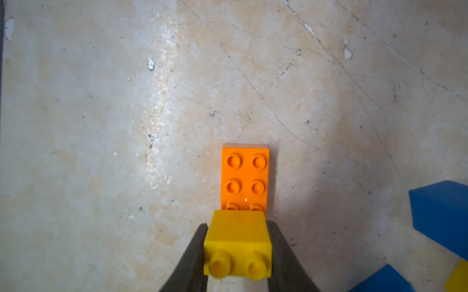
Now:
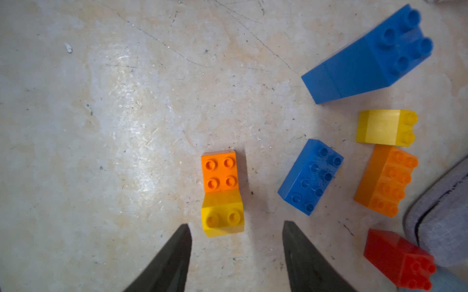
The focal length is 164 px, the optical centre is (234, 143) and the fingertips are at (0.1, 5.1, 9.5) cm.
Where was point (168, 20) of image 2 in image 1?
[276, 71]
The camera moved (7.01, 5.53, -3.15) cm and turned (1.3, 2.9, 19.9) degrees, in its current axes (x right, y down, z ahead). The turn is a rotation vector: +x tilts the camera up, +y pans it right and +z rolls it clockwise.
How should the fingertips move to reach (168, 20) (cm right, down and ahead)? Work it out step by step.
Match in image 1: (276, 71)
Lens distortion: small
With the camera's turn undone = (276, 71) rotated by (-1.3, -2.9, -19.9) degrees = (241, 67)
Shift in x = 241 - 168 = 73 px
Pixels from centre = 241 - 234 = 7 px
Depth = (focal length · move right - pixels from centre · move ahead) / shift = (164 · 7.01 - 7 · (-3.15)) / 73 = (1149.64 - (-22.05)) / 73 = 1171.69 / 73 = 16.1 cm
Right of the camera ≈ -6.5 cm
Down from the camera ≈ -11.3 cm
From the fingertips = (right, down, depth) - fingertips = (-6.5, -11.3, 16.1) - (0.1, 5.1, 9.5) = (-6.6, -16.4, 6.6) cm
Would closing now pinch that exact spot? no
